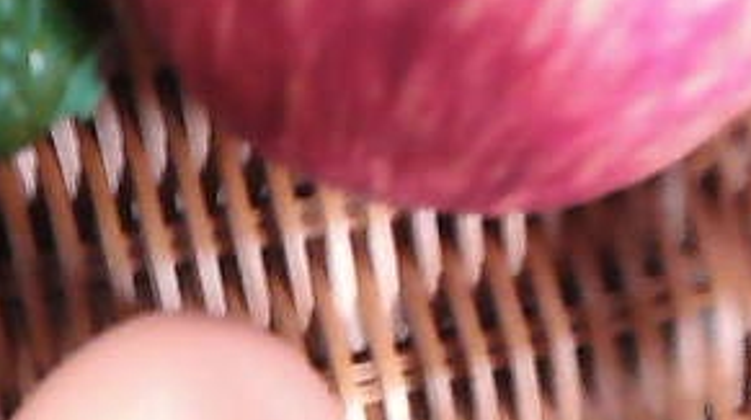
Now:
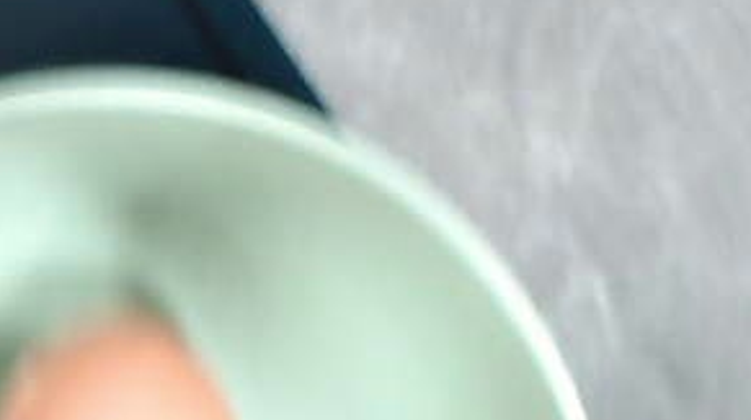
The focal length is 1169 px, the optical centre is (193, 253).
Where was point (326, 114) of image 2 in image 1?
out of view
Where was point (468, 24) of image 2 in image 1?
out of view
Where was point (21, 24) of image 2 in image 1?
out of view
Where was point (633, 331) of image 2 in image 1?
out of view
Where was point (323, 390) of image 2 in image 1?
out of view
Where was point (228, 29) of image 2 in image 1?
out of view
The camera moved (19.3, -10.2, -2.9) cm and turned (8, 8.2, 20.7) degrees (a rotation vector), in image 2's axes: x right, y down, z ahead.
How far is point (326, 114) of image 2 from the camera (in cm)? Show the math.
In image 1: out of view, so can't triangulate
Estimated depth ≈ 23.3 cm
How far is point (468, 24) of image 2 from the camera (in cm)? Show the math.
In image 1: out of view, so can't triangulate
Estimated depth ≈ 24.5 cm
